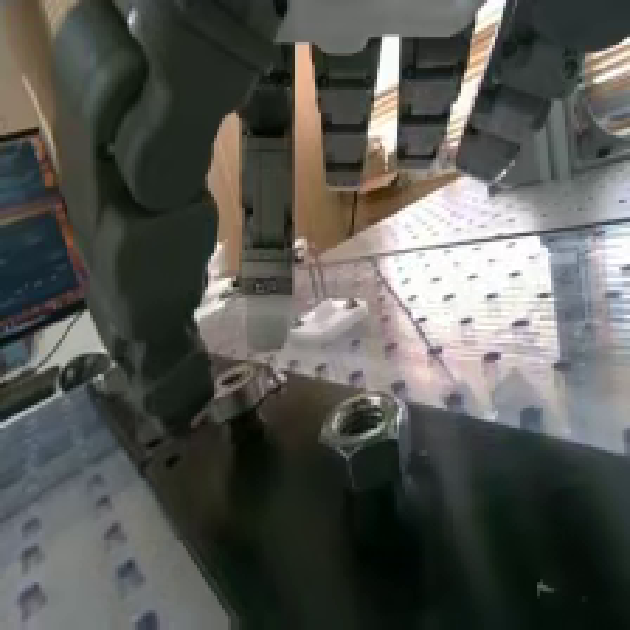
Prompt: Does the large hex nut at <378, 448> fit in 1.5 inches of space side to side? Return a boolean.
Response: true

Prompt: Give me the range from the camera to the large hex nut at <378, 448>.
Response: 3.2 inches

